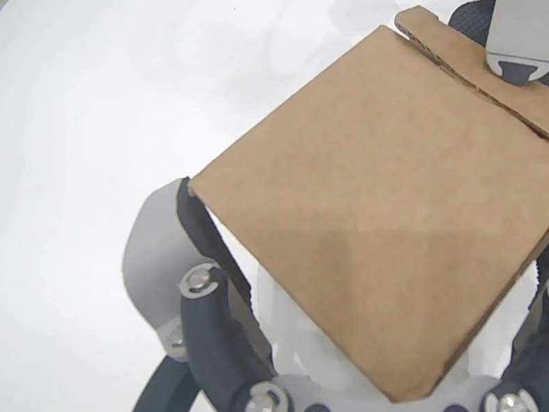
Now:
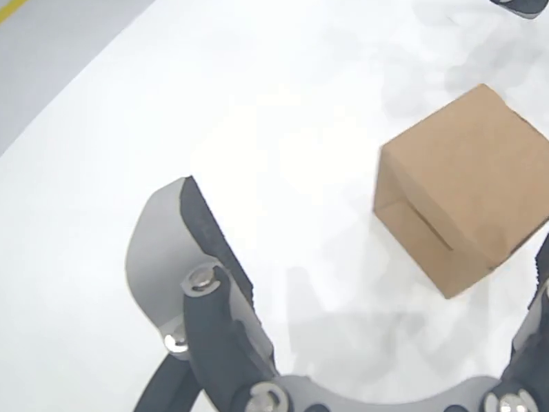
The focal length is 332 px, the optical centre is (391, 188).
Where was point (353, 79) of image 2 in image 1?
[238, 62]
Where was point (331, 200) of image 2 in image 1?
hidden
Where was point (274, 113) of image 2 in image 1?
[132, 135]
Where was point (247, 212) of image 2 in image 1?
[102, 291]
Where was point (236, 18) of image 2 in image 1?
[84, 16]
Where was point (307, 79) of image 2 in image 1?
[175, 76]
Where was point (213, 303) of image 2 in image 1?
on the gripper
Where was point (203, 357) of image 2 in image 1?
on the gripper
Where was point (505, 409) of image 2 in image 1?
on the gripper
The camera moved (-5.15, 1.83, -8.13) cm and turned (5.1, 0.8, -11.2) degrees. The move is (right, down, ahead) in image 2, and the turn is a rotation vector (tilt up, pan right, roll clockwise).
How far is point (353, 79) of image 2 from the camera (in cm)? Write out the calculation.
Match in image 1: (238, 62)
Lens distortion: small
With the camera's turn undone = (238, 62) rotated by (-5.1, -0.8, 11.2) degrees = (261, 67)
Parallax in x = 261 − 353 = -92 px
Pixels from centre = 261 − 391 = -130 px
Depth = (focal length × move right − pixels from centre × move ahead) / parallax = (332 × (-5.15) − (-130) × (-8.13)) / (-92) = (-1709.8 − 1056.9) / (-92) = -2766.7 / (-92) = 30.1 cm
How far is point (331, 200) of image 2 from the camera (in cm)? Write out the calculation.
Match in image 1: hidden, so can't triangulate
Depth ≈ 24.0 cm
